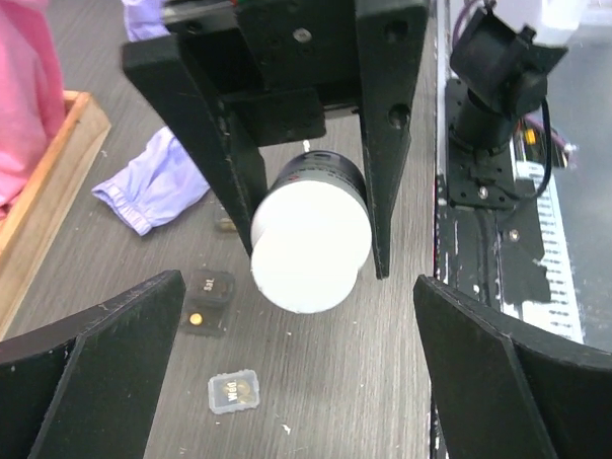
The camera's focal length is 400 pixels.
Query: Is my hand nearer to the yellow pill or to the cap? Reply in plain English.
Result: That would be the cap.
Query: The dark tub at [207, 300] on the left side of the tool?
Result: yep
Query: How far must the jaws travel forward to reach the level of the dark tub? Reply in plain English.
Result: Still 10.1 centimetres.
